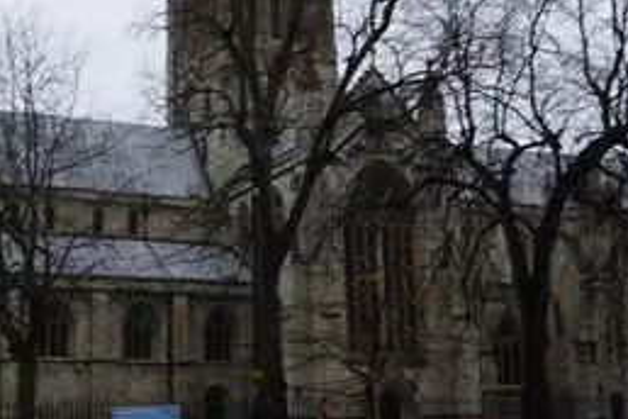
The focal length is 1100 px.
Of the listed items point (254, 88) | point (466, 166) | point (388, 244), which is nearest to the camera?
point (254, 88)

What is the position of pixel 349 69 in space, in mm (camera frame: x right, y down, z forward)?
(909, -3721, 29281)

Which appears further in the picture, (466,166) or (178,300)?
(178,300)

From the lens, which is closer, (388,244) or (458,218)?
(458,218)

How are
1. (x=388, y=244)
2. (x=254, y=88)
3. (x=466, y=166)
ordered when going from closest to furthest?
(x=254, y=88), (x=466, y=166), (x=388, y=244)

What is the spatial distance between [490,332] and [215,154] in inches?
643

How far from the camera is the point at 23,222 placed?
31003mm

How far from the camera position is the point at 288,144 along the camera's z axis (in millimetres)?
49751

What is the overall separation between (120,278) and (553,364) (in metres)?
23.8

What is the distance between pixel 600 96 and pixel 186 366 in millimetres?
22460

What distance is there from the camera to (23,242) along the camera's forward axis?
94.1 ft

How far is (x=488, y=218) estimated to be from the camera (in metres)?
36.1

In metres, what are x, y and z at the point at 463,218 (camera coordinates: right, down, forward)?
(4.94, 0.27, 37.48)

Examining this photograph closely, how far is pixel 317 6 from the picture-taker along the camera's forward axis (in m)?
32.1

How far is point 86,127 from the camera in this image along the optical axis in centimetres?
5210

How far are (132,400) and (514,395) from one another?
20338 mm

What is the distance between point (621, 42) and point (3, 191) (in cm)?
1849

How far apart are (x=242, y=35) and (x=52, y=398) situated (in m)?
20.8

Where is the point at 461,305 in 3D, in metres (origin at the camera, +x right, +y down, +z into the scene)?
(6.19, 4.08, 47.86)

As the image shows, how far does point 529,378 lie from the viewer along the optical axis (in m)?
33.2

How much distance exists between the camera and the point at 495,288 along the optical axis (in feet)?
171

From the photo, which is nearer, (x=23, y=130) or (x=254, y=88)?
(x=254, y=88)

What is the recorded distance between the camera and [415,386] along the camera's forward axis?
46287 millimetres
